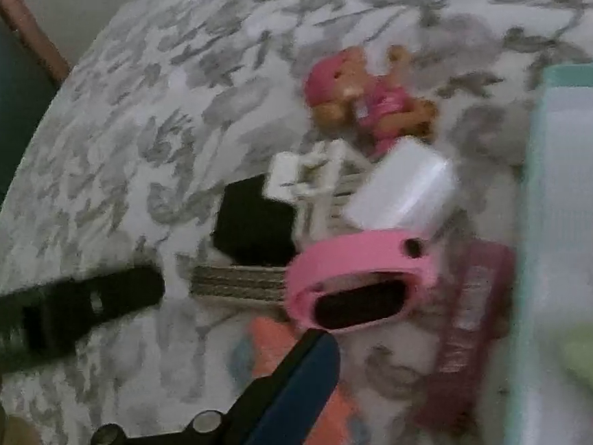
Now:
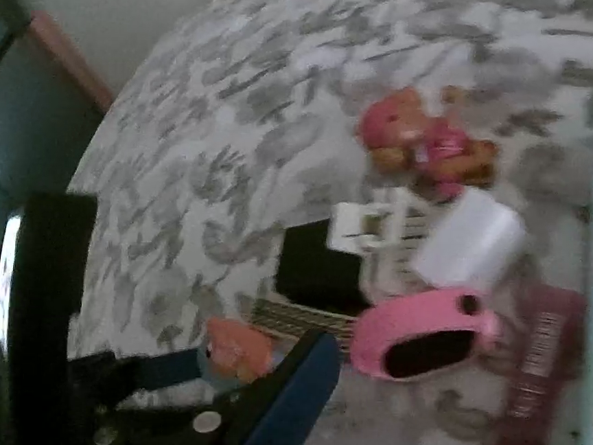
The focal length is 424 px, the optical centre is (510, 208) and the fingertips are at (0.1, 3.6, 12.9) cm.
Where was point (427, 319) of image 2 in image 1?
[356, 261]
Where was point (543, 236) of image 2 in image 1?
[478, 193]
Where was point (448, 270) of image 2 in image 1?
[380, 216]
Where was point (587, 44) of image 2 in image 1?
[534, 13]
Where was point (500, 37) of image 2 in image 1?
[448, 4]
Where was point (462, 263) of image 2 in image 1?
[395, 209]
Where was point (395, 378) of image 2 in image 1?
[325, 329]
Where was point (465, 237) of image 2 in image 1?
[400, 184]
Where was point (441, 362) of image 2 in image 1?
[373, 316]
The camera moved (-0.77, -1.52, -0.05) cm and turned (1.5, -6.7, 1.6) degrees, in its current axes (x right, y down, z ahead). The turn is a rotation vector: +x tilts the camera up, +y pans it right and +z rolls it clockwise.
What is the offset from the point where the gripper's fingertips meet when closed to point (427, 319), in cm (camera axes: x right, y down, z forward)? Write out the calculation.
Same point in image 1: (356, 261)
Lens distortion: small
Corrected for the turn = (356, 261) rotated by (-1.5, 6.7, -1.6) degrees = (411, 274)
Parallax in y = 274 - 319 = -45 px
Pixels from centre = 274 - 208 = 66 px
Depth = (focal length * move down - pixels from centre * move ahead) / parallax = (424 * (-1.52) - 66 * (-0.05)) / (-45) = (-644.48 - (-3.3)) / (-45) = -641.18 / (-45) = 14.2 cm
Right of the camera ≈ -2.9 cm
Down from the camera ≈ 3.9 cm
From the fingertips = (right, down, depth) - fingertips = (-2.9, 3.9, 14.2) - (0.1, 3.6, 12.9) = (-3.0, 0.3, 1.3) cm
If I closed now, would that point be between the fingertips? maybe
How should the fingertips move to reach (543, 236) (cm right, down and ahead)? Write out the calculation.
Same point in image 1: (478, 193)
Lens distortion: small
Corrected for the turn = (478, 193) rotated by (-1.5, 6.7, -1.6) degrees = (527, 204)
Parallax in y = 204 - 236 = -32 px
Pixels from centre = 204 - 208 = -4 px
Depth = (focal length * move down - pixels from centre * move ahead) / parallax = (424 * (-1.52) - (-4) * (-0.05)) / (-32) = (-644.48 - 0.2) / (-32) = -644.68 / (-32) = 20.1 cm
Right of the camera = (x - centre x) * depth / focal length = (543 - 510) * 20.1 / 424 = 1.6 cm
Down from the camera = (y - centre y) * depth / focal length = (236 - 208) * 20.1 / 424 = 1.3 cm
From the fingertips = (right, down, depth) - fingertips = (1.6, 1.3, 20.1) - (0.1, 3.6, 12.9) = (1.5, -2.3, 7.2) cm
If I closed now, would that point be between the fingertips? no
